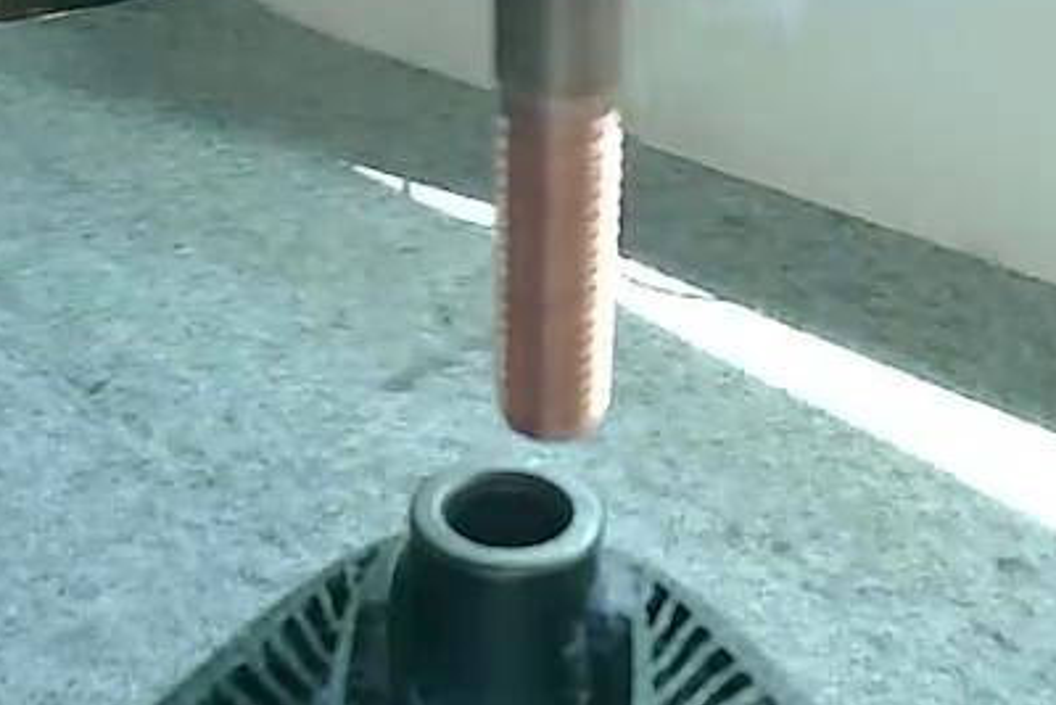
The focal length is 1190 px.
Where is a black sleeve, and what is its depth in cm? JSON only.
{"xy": [502, 624], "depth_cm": 10.9}
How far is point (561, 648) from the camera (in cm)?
11.3
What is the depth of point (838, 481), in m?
0.35
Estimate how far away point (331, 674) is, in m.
0.10
